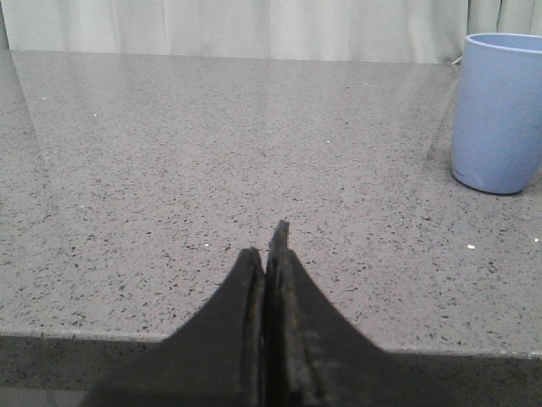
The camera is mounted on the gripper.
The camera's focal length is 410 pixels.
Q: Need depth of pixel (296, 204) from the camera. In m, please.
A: 0.295
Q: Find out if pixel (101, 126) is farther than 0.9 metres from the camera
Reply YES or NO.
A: NO
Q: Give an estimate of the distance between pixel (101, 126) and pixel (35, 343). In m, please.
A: 0.278
